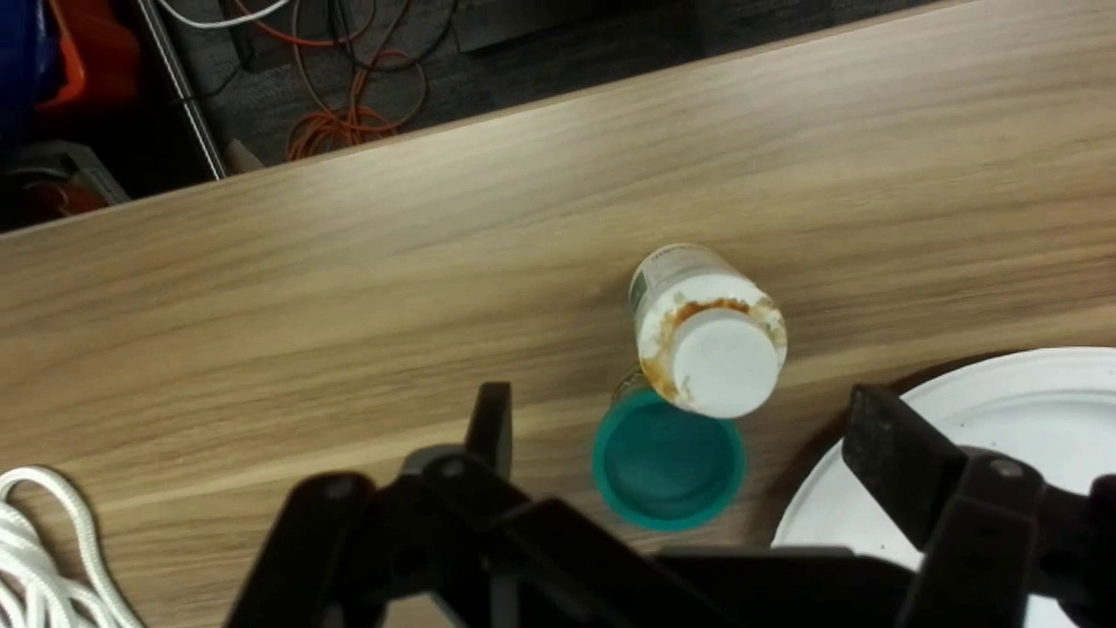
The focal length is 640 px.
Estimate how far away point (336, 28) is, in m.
1.315
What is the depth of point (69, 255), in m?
0.270
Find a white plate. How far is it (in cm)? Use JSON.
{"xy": [1024, 404], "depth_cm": 24.3}
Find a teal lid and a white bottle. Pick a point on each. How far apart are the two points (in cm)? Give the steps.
Teal lid: at (668, 452), depth: about 21.6 cm
White bottle: at (711, 328), depth: about 15.9 cm
Offset across the image: about 4.3 cm
Depth offset = 21.6 - 15.9 = 5.7 cm
Distance = sqrt(offset across the image^2 + depth offset^2) = sqrt(4.3^2 + 5.7^2) = 7.1 cm
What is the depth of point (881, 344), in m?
0.252
